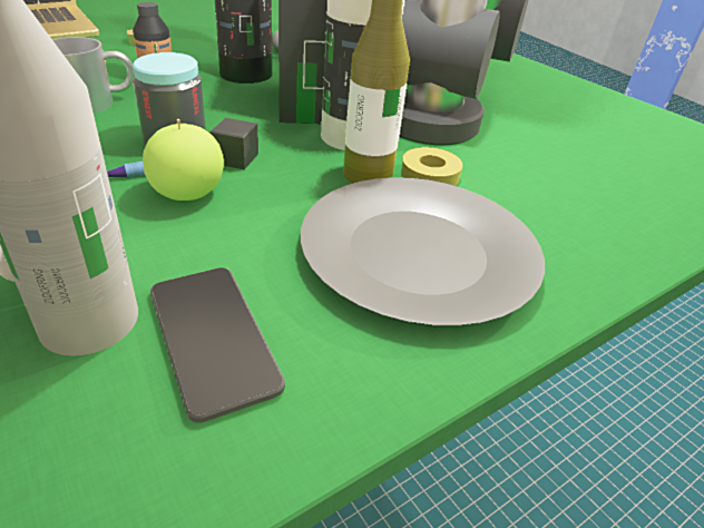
depth separation the phone at 214,344 to the plate at 422,251: 12.0 cm
the point at 544,162 depth value: 68.8 cm
camera range to the point at 104,176: 33.4 cm
the point at 588,400 distance from viewpoint: 124.9 cm
sensor-to-point at 189,97 distance: 59.6 cm
